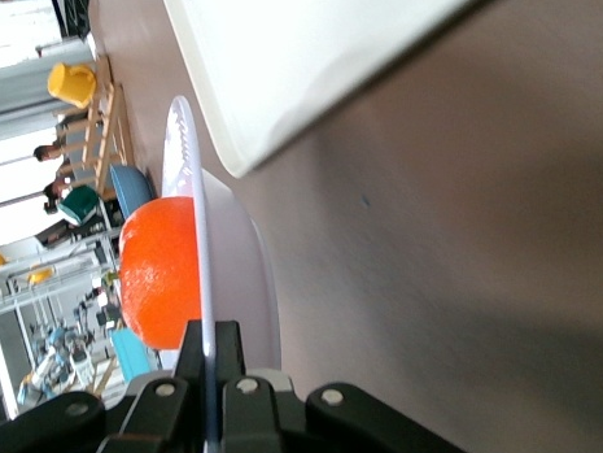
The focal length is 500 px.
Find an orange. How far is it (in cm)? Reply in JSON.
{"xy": [158, 242], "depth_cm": 20.5}
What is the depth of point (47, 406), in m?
0.109
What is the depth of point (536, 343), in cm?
17.8
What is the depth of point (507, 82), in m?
0.158
